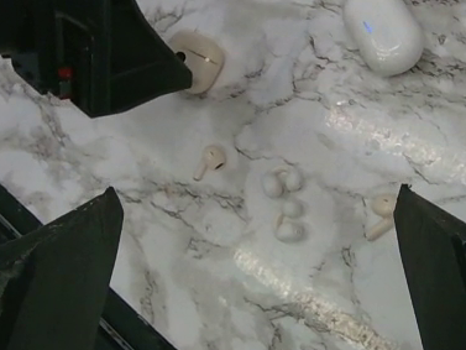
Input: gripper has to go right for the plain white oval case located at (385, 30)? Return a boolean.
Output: True
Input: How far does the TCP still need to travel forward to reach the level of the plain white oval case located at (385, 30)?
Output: 6.6 in.
